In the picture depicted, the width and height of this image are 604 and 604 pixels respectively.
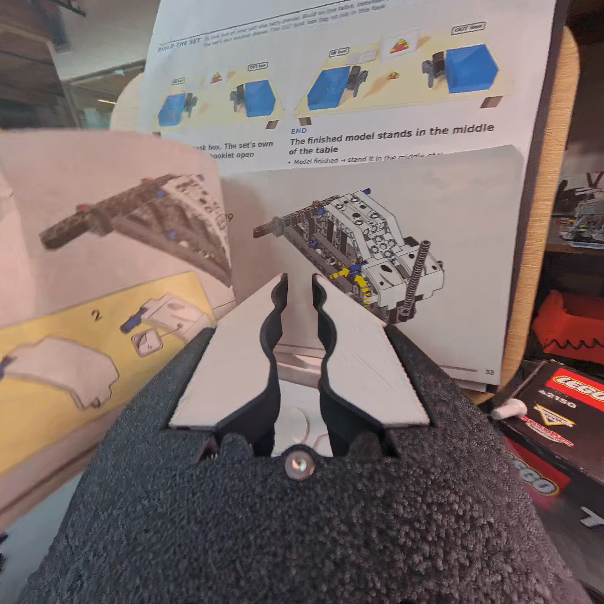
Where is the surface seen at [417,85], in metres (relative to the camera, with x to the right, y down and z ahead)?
(0.068, -0.128, 0.150)

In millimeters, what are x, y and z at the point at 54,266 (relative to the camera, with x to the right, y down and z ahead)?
(-88, -13, 91)

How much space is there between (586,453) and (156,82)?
0.387m

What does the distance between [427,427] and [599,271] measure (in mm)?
1651

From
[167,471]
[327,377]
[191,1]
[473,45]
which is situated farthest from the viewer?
[191,1]

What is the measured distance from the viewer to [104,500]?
1.96 inches

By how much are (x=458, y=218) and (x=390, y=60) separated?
108 mm

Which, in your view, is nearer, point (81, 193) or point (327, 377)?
point (327, 377)

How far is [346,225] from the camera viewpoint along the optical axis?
15.8cm

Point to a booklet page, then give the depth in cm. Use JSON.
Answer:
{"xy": [392, 261], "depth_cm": 14.9}

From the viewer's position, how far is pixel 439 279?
0.141m

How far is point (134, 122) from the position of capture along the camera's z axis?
22.4 cm

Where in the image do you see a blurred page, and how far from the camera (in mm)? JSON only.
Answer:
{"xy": [98, 294], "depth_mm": 100}

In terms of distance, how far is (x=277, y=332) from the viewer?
10.7 centimetres

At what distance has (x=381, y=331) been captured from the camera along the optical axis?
93mm

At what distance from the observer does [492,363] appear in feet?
0.437

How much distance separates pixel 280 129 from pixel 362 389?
0.603ft

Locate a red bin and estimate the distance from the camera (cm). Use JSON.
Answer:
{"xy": [572, 323], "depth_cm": 126.3}

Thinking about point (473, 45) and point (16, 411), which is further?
point (473, 45)

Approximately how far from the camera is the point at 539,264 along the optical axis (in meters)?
0.136
